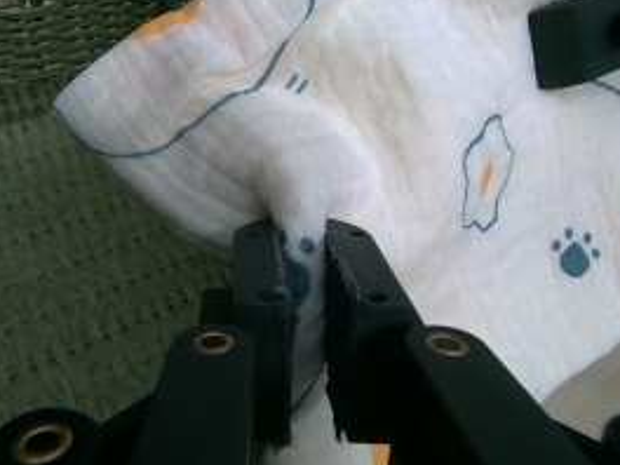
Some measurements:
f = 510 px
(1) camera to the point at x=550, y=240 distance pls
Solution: Approximately 17.2 centimeters.
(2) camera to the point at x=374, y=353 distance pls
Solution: Approximately 7.8 centimeters.
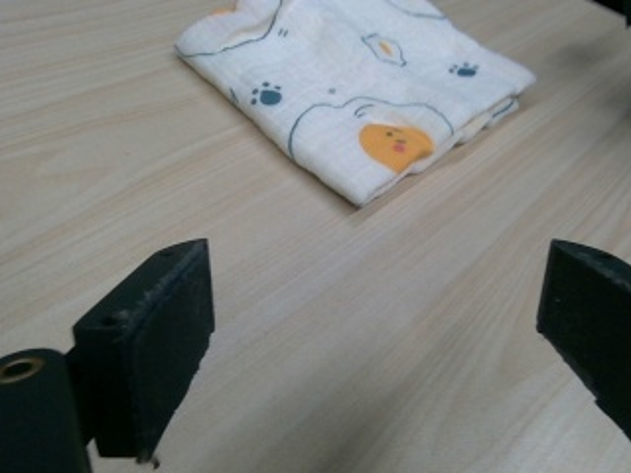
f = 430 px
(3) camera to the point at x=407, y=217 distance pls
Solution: Approximately 18.4 centimeters.
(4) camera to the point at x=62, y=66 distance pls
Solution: Approximately 22.2 centimeters.
